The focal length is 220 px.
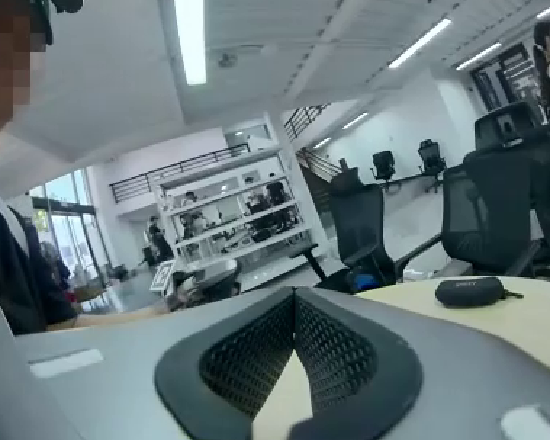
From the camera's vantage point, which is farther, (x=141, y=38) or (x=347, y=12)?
(x=347, y=12)

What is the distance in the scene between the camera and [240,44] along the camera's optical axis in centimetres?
196.8

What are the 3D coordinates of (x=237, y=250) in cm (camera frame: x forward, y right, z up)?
(308.7, -52.8, -43.1)

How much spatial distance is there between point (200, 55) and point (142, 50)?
667 millimetres

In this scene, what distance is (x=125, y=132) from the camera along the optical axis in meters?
2.904

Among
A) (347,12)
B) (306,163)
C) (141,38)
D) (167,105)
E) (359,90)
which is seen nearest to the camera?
(141,38)

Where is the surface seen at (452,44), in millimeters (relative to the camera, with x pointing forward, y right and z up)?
(2734, 3614, 3463)

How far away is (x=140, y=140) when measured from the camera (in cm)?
301.7

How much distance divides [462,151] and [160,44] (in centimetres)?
559.3

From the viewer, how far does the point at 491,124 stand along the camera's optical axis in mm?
652

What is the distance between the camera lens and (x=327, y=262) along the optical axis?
129.07 inches

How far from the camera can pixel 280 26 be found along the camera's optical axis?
1.836 meters

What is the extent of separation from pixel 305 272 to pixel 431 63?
5.333 metres

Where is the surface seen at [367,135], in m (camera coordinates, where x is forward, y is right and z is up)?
(5.584, 2.654, 2.361)

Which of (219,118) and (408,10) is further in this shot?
(219,118)

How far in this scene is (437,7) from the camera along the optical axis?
5.555 ft

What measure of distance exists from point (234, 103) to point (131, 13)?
2.365 meters

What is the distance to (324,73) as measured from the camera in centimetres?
318.4

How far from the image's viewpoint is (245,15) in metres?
1.547

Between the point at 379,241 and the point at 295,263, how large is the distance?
6.895ft

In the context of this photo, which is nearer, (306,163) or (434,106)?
(434,106)

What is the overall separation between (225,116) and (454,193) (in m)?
3.459

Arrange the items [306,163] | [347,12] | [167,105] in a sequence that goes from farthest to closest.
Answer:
[306,163] → [167,105] → [347,12]
